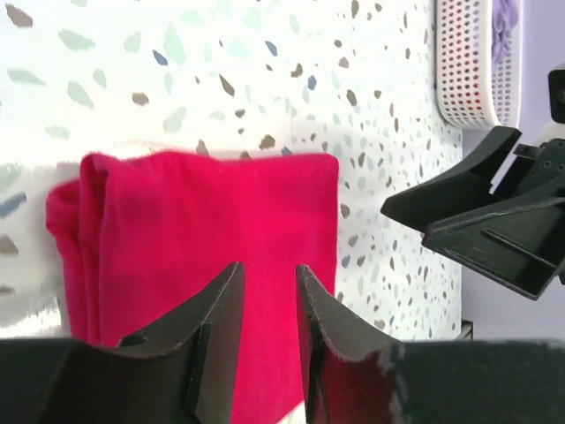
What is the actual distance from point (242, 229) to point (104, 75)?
4.96 inches

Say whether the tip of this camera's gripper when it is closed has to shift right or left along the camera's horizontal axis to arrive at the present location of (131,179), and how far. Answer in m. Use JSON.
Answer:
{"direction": "left", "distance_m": 0.074}

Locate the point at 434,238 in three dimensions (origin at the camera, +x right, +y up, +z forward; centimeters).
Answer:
(8.5, -1.4, 19.8)

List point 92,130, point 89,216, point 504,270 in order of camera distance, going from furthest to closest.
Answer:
point 504,270, point 92,130, point 89,216

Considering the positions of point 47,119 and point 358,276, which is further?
point 358,276

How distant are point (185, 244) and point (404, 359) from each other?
193 mm

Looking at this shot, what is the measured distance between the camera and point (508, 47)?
634 mm

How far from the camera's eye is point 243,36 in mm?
271

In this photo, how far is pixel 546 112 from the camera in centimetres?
63.2

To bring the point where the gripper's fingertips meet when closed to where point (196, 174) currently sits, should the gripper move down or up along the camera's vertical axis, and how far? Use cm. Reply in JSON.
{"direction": "up", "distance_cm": 5.0}

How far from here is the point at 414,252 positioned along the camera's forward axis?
523 millimetres

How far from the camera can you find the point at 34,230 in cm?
17.5

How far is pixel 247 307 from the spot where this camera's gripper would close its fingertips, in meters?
0.113

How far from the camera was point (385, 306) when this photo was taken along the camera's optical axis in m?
0.458

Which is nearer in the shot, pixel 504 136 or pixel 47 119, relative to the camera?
pixel 47 119

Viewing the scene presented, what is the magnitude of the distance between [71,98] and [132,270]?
0.100 meters

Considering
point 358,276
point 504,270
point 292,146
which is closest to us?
point 504,270

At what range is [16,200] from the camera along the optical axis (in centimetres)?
16.9

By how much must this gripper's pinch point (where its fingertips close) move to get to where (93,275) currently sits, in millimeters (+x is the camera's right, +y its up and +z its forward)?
(-91, -6, 26)

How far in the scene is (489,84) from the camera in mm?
490

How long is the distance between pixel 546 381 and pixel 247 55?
11.35 inches

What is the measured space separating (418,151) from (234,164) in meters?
0.379

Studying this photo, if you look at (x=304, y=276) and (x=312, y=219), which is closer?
(x=304, y=276)

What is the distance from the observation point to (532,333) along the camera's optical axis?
670 mm

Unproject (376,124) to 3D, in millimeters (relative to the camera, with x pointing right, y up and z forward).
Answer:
(110, 114, 430)

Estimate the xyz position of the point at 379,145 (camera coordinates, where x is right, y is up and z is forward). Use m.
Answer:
(0.115, 0.088, 0.435)

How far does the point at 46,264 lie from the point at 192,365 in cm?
15.8
